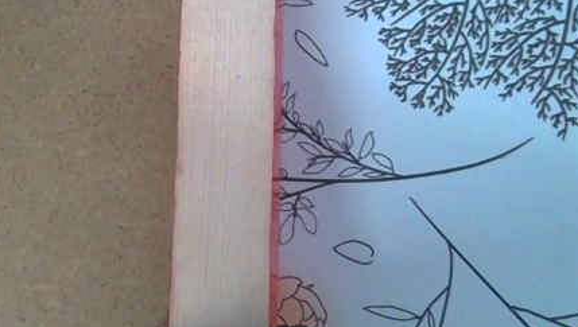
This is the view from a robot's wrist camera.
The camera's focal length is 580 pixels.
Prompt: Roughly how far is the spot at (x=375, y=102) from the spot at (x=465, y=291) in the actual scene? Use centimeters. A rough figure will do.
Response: 4

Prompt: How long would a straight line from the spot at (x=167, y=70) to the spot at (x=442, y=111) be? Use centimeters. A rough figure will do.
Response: 5

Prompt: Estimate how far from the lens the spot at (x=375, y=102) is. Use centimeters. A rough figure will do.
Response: 11

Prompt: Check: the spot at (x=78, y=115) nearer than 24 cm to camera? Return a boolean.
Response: True

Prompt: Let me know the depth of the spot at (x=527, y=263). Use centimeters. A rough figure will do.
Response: 11

